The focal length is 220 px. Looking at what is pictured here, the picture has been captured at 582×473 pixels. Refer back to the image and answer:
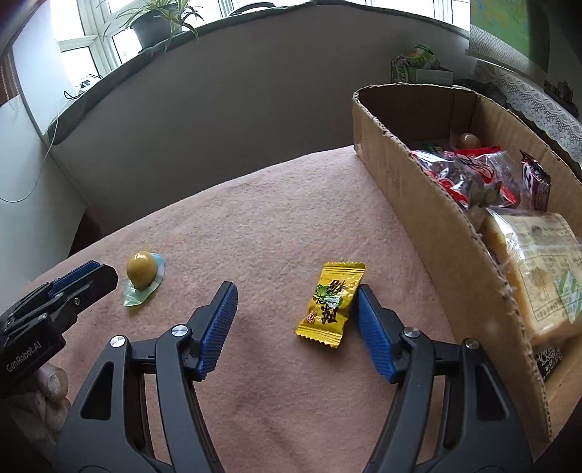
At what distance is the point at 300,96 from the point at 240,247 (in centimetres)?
54.5

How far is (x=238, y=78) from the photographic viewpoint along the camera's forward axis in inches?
17.83

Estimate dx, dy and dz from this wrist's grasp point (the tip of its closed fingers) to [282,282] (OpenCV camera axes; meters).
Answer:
(-0.007, -0.006, 0.002)

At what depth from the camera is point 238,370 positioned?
0.333 ft

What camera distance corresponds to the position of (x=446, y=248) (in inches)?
3.23

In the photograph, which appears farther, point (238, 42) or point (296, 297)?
point (238, 42)

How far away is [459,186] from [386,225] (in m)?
0.062

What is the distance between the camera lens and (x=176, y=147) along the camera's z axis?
0.530m

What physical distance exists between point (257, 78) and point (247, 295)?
1.787 ft

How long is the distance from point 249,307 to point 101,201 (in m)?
0.742

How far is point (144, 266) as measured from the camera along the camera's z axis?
139mm

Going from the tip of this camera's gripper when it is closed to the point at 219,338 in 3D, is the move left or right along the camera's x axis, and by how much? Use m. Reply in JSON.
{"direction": "left", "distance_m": 0.032}

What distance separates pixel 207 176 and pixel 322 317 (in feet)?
2.056

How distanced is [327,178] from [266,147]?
50.5 cm

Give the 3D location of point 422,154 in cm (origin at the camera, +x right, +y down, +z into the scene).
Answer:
(7.4, -4.3, 10.8)

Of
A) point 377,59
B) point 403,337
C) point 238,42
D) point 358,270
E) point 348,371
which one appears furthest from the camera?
point 377,59

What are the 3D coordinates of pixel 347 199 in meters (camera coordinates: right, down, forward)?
(0.041, -0.023, 0.161)

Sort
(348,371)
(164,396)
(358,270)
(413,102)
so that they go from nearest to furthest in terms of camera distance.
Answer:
(164,396) → (348,371) → (358,270) → (413,102)

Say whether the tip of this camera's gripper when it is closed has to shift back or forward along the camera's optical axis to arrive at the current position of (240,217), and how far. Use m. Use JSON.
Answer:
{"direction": "forward", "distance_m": 0.039}

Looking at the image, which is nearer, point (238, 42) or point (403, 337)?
point (403, 337)

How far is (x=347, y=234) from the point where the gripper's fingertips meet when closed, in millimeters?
51

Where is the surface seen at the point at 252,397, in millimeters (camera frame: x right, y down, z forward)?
(-20, 87, 91)

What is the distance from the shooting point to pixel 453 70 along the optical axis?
1.715ft

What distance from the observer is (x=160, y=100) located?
16.48 inches

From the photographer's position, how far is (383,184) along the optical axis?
147mm

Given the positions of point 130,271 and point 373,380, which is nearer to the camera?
point 373,380

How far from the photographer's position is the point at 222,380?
0.099 m
